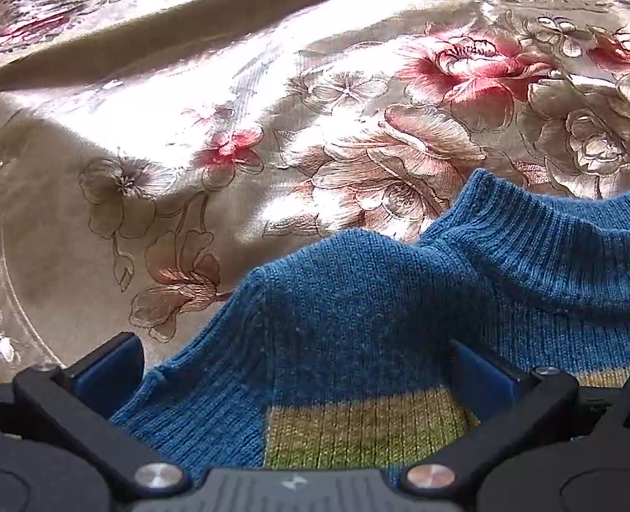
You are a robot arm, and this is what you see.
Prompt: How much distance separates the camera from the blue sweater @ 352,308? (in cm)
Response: Somewhere near 15.5 cm.

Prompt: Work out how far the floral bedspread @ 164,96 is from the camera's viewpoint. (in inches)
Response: Maybe 10.4 in.

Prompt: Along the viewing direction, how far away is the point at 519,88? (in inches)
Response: Estimated at 9.4 in.

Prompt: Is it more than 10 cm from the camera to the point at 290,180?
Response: Yes.

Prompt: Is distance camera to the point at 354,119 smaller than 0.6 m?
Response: Yes.

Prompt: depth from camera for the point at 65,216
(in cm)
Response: Around 20.8 cm.

